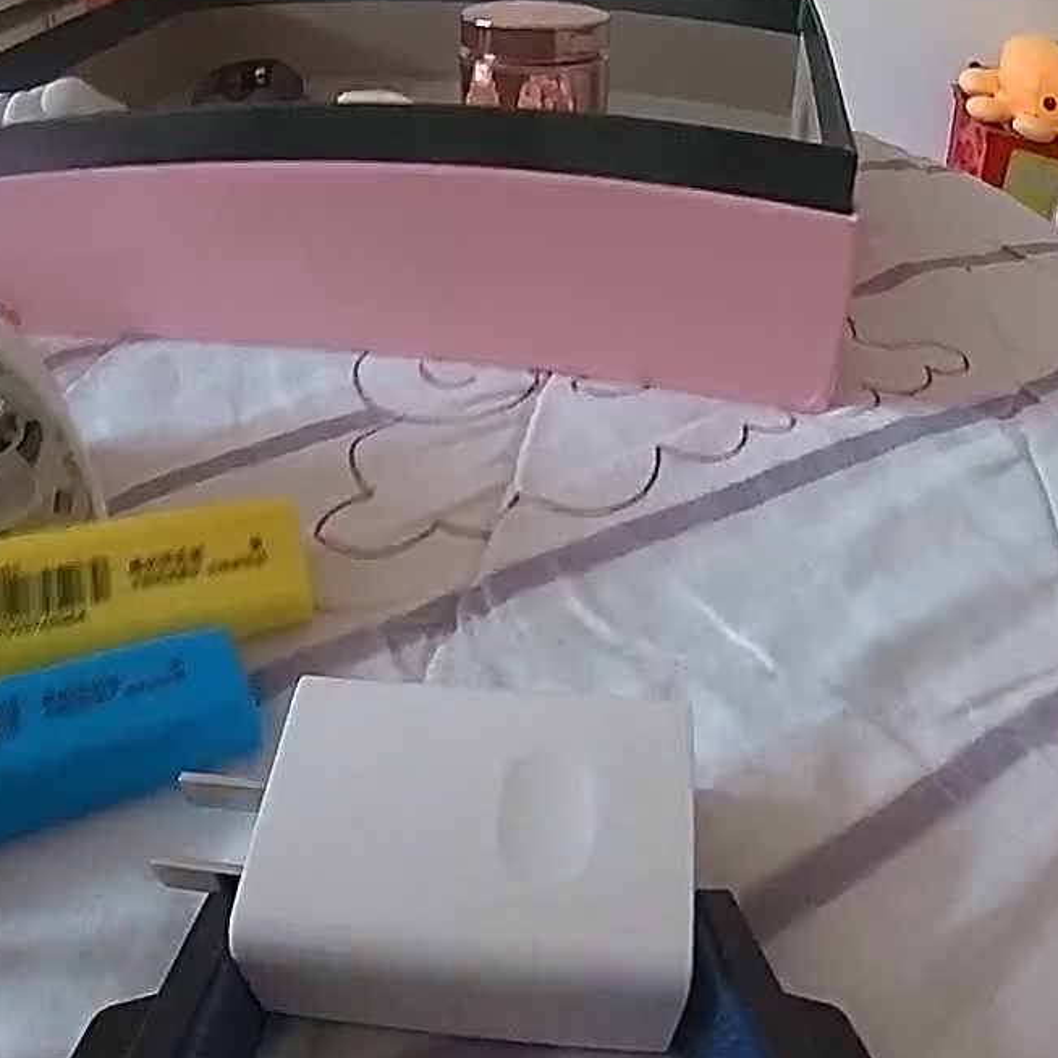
**Question:** If an editor dragged the two together until they overlapped, respecting occlusion by depth, which of the charger or the copper-lidded jar would get covered? Format: JSON
**Answer:** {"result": "the copper-lidded jar"}

**Question:** Scanning this photo from top to bottom, which do you reach first, the copper-lidded jar or the charger? Format: JSON
**Answer:** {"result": "the copper-lidded jar"}

**Question:** Cropping in from just one edge, from which edge, top or bottom, would the copper-lidded jar survive longer than the charger? Format: JSON
**Answer:** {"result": "bottom"}

